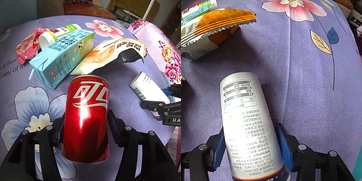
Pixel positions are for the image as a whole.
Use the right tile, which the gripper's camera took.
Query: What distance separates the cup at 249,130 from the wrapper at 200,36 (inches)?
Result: 3.1
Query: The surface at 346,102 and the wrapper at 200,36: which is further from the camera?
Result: surface at 346,102
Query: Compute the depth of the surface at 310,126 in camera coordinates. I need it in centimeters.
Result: 12.8
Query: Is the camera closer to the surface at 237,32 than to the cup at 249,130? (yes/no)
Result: No
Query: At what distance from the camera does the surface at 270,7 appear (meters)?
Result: 0.189
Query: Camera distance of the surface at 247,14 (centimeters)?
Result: 7.2
